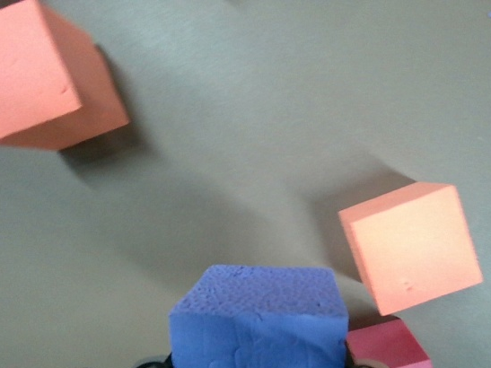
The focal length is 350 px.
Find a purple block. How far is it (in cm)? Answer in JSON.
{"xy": [259, 332], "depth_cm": 11.1}
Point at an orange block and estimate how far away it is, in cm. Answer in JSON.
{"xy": [59, 100], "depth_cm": 18.8}
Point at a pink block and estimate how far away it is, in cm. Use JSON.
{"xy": [389, 343], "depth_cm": 23.5}
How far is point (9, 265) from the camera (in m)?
0.262
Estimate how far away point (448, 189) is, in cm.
19.2
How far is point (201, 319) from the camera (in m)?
0.111
